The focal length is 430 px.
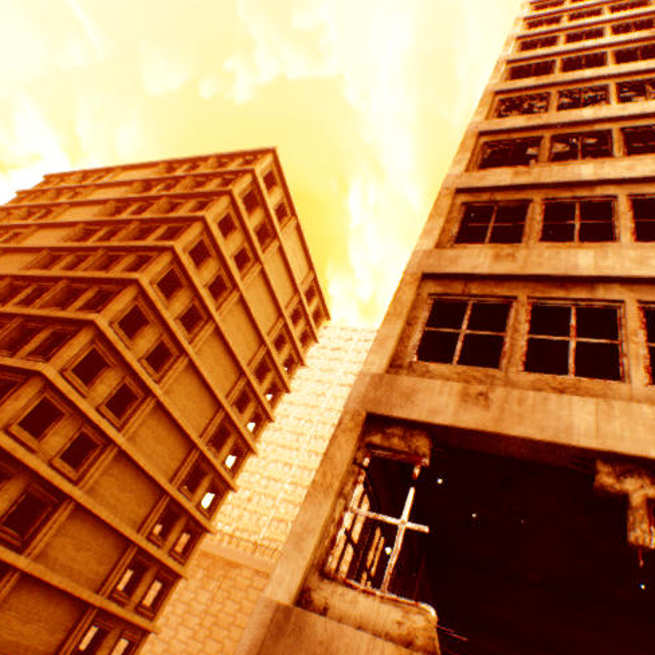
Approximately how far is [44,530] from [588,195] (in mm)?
22308

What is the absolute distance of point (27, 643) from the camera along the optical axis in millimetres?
17455

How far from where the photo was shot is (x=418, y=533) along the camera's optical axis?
815 cm

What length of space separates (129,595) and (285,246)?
951 inches

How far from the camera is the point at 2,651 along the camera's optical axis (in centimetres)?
1659

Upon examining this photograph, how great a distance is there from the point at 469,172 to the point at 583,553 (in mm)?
7938

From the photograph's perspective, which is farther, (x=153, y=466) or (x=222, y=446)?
(x=222, y=446)

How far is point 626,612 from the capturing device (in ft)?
23.6

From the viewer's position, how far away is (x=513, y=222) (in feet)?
31.3

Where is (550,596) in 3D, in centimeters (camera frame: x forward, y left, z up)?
(791, -442, -533)

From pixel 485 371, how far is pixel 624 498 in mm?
2080

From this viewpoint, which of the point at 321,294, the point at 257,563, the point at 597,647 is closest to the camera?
the point at 597,647

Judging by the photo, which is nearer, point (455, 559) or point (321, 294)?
point (455, 559)

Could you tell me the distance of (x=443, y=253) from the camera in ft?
25.0

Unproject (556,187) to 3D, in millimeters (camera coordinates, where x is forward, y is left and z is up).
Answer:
(8495, -4474, 2695)

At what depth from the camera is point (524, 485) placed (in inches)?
223

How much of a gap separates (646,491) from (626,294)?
10.0 ft

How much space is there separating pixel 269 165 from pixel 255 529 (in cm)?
5219

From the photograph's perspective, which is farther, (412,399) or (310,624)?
(412,399)

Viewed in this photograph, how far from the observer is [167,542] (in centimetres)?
2418

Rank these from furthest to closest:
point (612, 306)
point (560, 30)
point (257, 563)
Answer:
point (257, 563)
point (560, 30)
point (612, 306)

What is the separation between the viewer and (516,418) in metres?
4.78

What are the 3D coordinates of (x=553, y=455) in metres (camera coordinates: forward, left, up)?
(4.59, -2.52, -1.44)
